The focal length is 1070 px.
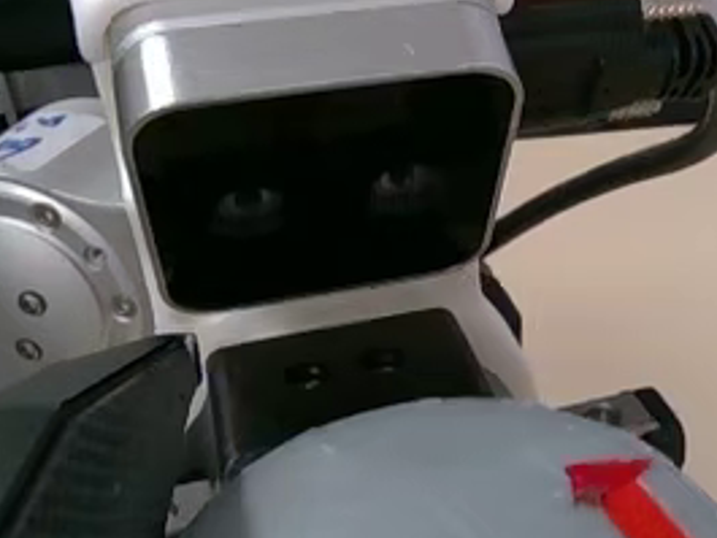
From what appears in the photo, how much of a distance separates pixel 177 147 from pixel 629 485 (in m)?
0.058

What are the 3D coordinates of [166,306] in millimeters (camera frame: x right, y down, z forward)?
(-25, 5, 141)

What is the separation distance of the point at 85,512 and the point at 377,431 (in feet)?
0.095

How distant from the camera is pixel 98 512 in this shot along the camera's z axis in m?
0.075

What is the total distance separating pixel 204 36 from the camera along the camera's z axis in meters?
0.110

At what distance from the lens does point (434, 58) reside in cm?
11.1

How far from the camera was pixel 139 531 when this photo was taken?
8.4 centimetres

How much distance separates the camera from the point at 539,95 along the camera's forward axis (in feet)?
0.444

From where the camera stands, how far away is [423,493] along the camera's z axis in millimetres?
85

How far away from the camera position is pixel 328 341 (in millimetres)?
140

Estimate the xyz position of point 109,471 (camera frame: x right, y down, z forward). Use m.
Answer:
(-0.017, 0.014, 0.077)

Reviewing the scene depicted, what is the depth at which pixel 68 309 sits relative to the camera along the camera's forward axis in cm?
22.2

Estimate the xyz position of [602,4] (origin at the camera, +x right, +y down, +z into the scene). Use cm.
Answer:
(3.1, -3.5, 13.6)

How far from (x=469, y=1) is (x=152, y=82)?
34mm

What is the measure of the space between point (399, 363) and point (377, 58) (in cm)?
4.1

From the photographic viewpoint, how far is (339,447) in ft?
0.306
